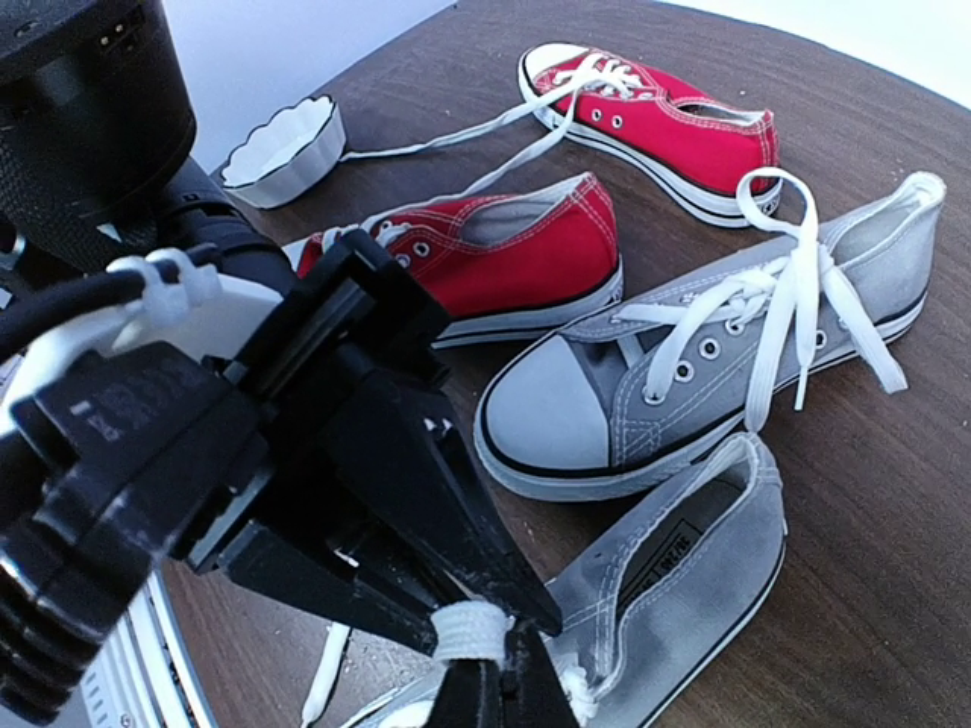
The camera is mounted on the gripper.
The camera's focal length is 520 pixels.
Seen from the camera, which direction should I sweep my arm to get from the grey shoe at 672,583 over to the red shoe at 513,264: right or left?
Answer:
Left.
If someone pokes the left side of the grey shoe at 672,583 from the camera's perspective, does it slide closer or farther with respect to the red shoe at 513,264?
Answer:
Farther.
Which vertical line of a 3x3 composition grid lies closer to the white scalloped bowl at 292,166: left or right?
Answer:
Left.
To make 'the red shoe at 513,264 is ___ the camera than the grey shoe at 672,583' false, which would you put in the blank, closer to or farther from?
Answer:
Closer to.
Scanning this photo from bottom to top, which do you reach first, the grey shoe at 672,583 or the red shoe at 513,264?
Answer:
The grey shoe.
